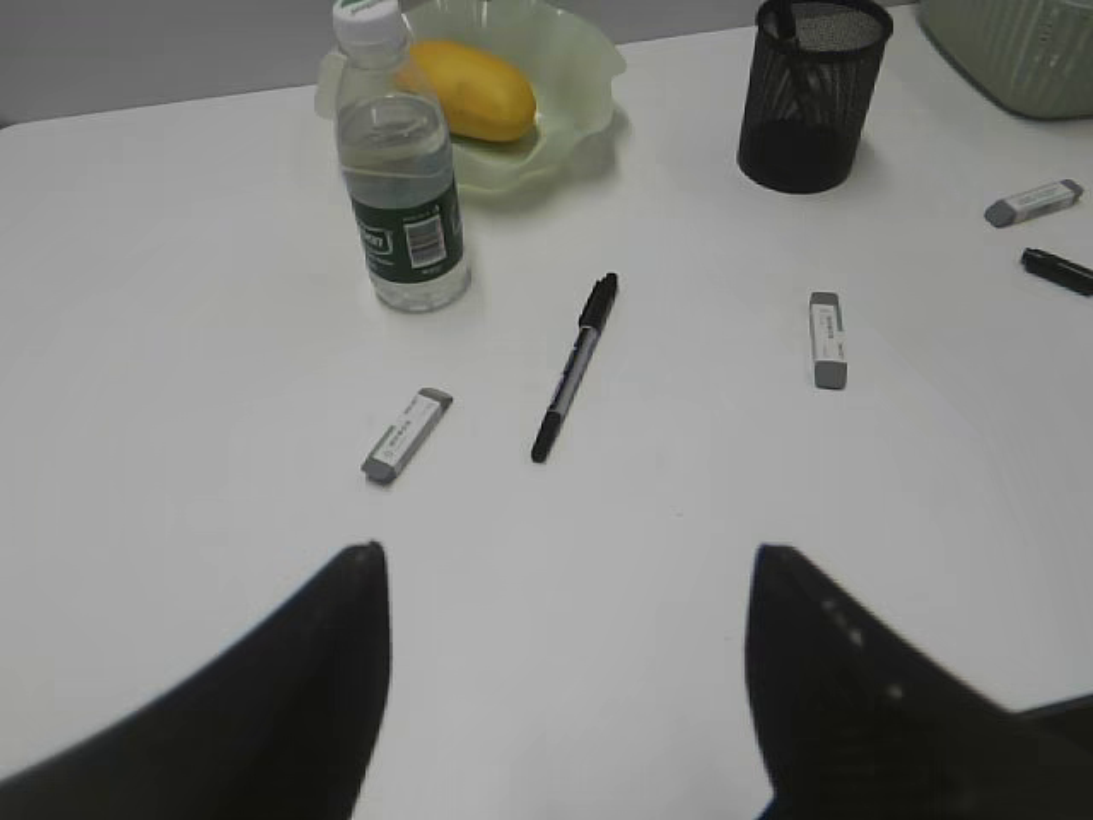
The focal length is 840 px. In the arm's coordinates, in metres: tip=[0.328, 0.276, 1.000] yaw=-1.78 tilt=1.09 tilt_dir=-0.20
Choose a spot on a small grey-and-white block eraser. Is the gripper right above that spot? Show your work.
Small grey-and-white block eraser: pixel (825, 315)
Going straight down, the gripper lands: below the picture
Error right in the picture: about 0.147 m
Error up in the picture: about 0.285 m
Picture right, in the arm's axes = (cos(yaw), sin(yaw)) = (cos(-1.78), sin(-1.78)) = (-0.208, -0.978)
Picture up, in the arm's axes = (-sin(yaw), cos(yaw)) = (0.978, -0.208)
Move = error right * picture right + error up * picture up = 0.147 * (-0.208, -0.978) + 0.285 * (0.978, -0.208) = (0.248, -0.203) m
Target = tip + move = (0.328, 0.276) + (0.248, -0.203) = (0.576, 0.073) m
Length of the move = sqrt(0.248^2 + (-0.203)^2) = 0.320 m
Lined up (within 0.02 m)? 0.320 >= 0.02, so no
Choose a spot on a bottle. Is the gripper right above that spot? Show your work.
Bottle: pixel (388, 118)
Going straight down, the gripper lands: below the picture
Error right in the picture: about -0.086 m
Error up in the picture: about 0.314 m
Picture right, in the arm's axes = (cos(yaw), sin(yaw)) = (cos(-1.78), sin(-1.78)) = (-0.208, -0.978)
Picture up, in the arm's axes = (-sin(yaw), cos(yaw)) = (0.978, -0.208)
Move = error right * picture right + error up * picture up = -0.086 * (-0.208, -0.978) + 0.314 * (0.978, -0.208) = (0.325, 0.019) m
Target = tip + move = (0.328, 0.276) + (0.325, 0.019) = (0.653, 0.295) m
Length of the move = sqrt(0.325^2 + 0.019^2) = 0.326 m
Lined up (within 0.02 m)? 0.326 >= 0.02, so no
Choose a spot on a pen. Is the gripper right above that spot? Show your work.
Pen: pixel (602, 298)
Going straight down, the gripper lands: below the picture
Error right in the picture: about 0.023 m
Error up in the picture: about 0.302 m
Picture right, in the arm's axes = (cos(yaw), sin(yaw)) = (cos(-1.78), sin(-1.78)) = (-0.208, -0.978)
Picture up, in the arm's axes = (-sin(yaw), cos(yaw)) = (0.978, -0.208)
Move = error right * picture right + error up * picture up = 0.023 * (-0.208, -0.978) + 0.302 * (0.978, -0.208) = (0.291, -0.085) m
Target = tip + move = (0.328, 0.276) + (0.291, -0.085) = (0.619, 0.191) m
Length of the move = sqrt(0.291^2 + (-0.085)^2) = 0.303 m
Lined up (within 0.02 m)? 0.303 >= 0.02, so no
